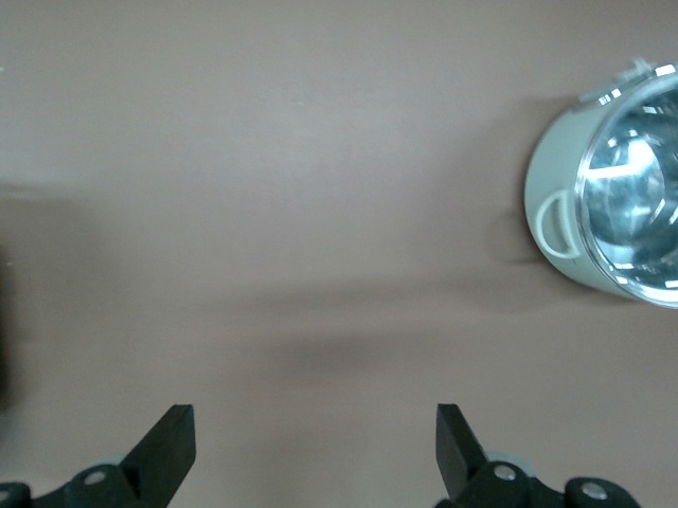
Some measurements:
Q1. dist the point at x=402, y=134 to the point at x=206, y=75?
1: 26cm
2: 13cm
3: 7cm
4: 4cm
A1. 1

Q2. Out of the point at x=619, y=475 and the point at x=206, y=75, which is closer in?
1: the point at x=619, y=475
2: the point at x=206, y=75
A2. 2

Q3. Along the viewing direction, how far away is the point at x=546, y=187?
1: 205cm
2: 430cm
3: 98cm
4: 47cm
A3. 4

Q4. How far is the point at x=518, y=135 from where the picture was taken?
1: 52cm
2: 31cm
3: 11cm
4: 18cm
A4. 1

